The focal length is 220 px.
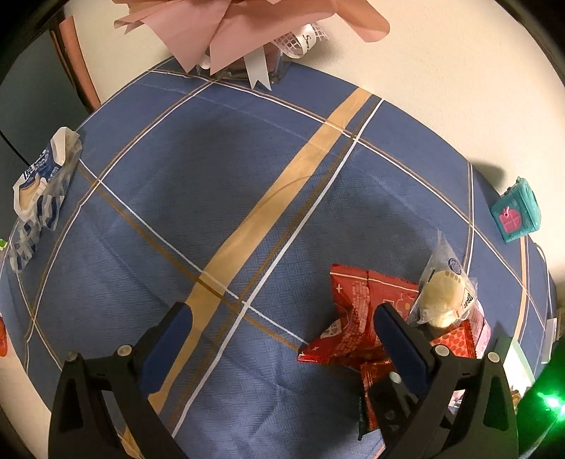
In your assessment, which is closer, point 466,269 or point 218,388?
point 218,388

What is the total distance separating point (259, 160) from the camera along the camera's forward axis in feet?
0.693

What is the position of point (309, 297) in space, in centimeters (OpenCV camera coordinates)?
(2.3, 4.5, 17.2)

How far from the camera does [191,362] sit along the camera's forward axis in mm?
144

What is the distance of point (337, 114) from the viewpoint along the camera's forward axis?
25.1cm

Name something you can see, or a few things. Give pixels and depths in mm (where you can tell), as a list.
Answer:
- blue-white wrapper [42,184]
- red packet [360,314]: 125 mm
- pink bouquet [247,28]

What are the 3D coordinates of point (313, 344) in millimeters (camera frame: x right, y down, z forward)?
(25, 79, 154)

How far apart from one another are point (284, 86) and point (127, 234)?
11.35 inches

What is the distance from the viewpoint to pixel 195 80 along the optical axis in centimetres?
26.3

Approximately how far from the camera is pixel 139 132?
218 millimetres

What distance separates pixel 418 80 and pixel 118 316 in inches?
19.51

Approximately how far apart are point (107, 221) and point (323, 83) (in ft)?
1.179

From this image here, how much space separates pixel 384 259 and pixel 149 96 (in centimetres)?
40.7

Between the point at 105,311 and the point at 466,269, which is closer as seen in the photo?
the point at 105,311

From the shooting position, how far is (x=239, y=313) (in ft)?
0.531

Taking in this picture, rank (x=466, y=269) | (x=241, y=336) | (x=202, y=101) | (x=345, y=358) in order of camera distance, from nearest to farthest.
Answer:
(x=345, y=358), (x=241, y=336), (x=466, y=269), (x=202, y=101)

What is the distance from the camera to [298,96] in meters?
0.258

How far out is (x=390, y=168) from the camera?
22.5 cm
